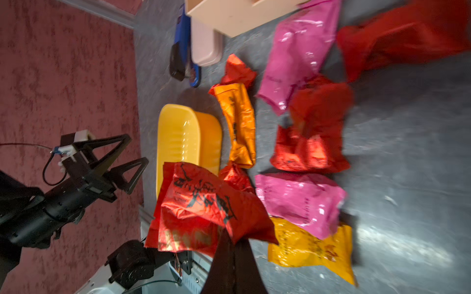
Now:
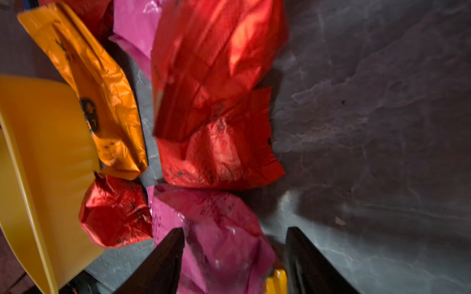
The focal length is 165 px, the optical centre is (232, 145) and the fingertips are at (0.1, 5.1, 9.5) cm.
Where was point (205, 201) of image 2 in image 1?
[304, 175]
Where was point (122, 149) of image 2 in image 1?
[244, 151]
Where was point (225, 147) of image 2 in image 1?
[317, 149]
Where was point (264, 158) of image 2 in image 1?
[338, 157]
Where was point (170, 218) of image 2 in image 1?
[281, 185]
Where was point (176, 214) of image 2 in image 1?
[286, 181]
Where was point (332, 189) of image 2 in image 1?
[381, 178]
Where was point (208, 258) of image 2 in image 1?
[309, 196]
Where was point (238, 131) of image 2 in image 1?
[325, 141]
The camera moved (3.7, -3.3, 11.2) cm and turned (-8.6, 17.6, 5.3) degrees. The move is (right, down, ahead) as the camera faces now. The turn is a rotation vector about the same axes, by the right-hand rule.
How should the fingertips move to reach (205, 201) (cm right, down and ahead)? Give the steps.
Same point in image 1: (304, 175)
Lens distortion: small
Without the rotation = (304, 175) rotated by (8.6, -17.6, -5.3) degrees = (250, 144)
Shift in y = 144 - 201 = -57 px
Pixels from centre = 144 - 145 = -1 px
Depth = (focal length * move down - pixels from centre * move ahead) / shift = (165 * (-3.3) - (-1) * 11.2) / (-57) = (-544.5 - (-11.2)) / (-57) = -533.3 / (-57) = 9.4 cm
Right of the camera ≈ -1.5 cm
Down from the camera ≈ 2.9 cm
Offset = (right, down, depth) - fingertips = (-1.5, 2.9, 9.4) - (0.1, 5.1, 9.5) = (-1.6, -2.2, -0.1) cm
Between the fingers? no
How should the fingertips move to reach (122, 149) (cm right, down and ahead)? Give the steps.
Same point in image 1: (244, 151)
Lens distortion: small
Without the rotation = (244, 151) rotated by (8.6, -17.6, -5.3) degrees = (192, 127)
Shift in x = 192 - 122 = 70 px
Pixels from centre = 192 - 232 = -40 px
Depth = (focal length * move right - pixels from centre * move ahead) / shift = (165 * 3.7 - (-40) * 11.2) / 70 = (610.5 - (-448)) / 70 = 1058.5 / 70 = 15.1 cm
Right of the camera = (x - centre x) * depth / focal length = (122 - 232) * 15.1 / 165 = -10.1 cm
Down from the camera = (y - centre y) * depth / focal length = (149 - 145) * 15.1 / 165 = 0.4 cm
Offset = (right, down, depth) - fingertips = (-10.1, 0.4, 15.1) - (0.1, 5.1, 9.5) = (-10.2, -4.7, 5.6) cm
Between the fingers? no
